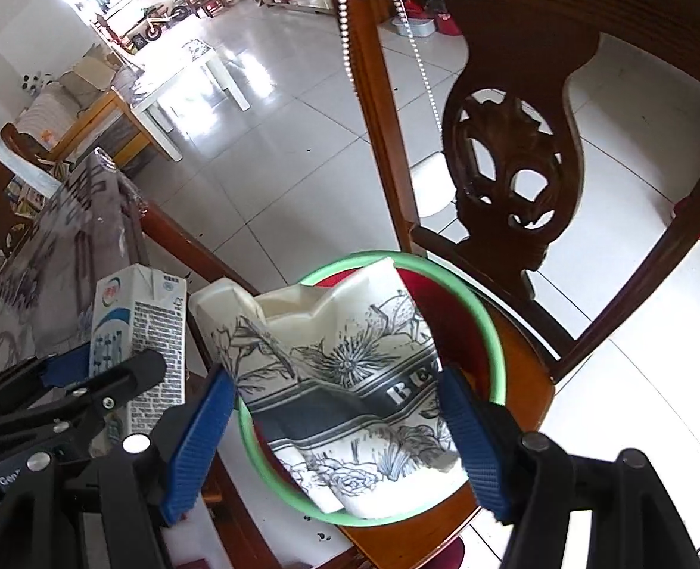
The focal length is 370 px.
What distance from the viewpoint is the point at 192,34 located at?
11.143 ft

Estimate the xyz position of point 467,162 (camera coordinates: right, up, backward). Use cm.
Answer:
(12.8, 13.1, -36.8)

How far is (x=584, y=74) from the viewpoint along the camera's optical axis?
4.027 feet

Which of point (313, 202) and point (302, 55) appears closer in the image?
point (313, 202)

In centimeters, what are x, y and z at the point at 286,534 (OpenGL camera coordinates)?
(-17.1, -70.3, -84.3)

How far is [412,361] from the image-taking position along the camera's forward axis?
0.398 ft

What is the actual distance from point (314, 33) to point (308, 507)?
2.735 m

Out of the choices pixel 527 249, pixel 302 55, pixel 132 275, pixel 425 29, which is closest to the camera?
pixel 132 275

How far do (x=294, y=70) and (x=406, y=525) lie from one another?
2283 mm

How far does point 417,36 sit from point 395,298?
213.8 centimetres

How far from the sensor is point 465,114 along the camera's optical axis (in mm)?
324

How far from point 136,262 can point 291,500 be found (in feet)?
1.212

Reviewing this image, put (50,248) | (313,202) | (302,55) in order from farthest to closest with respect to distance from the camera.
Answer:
(302,55)
(313,202)
(50,248)

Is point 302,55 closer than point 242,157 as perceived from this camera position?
No

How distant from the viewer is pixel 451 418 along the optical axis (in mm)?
107

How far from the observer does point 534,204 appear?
326 mm

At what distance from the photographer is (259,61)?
7.259 ft

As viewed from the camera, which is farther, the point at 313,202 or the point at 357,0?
the point at 313,202

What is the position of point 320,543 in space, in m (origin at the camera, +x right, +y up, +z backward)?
(-0.074, -0.701, -0.812)

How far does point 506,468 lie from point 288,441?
7.2 centimetres

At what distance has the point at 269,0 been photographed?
2742mm

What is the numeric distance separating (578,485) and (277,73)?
2.434 m

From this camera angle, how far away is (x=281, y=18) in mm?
2562
